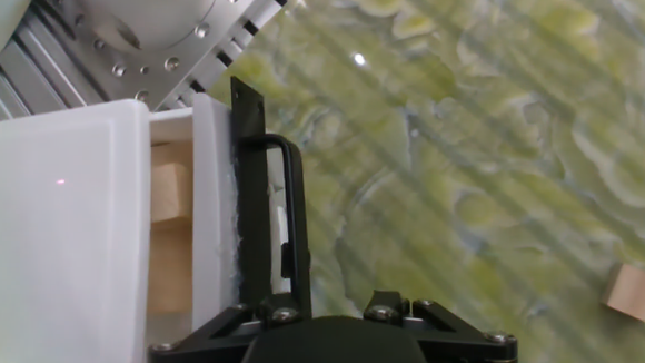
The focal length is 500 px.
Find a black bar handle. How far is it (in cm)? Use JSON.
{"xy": [297, 215], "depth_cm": 27.3}
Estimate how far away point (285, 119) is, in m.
0.467
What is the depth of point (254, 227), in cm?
27.8
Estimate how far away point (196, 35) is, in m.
0.505
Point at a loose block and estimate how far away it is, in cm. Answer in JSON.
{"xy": [637, 292], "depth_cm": 33.0}
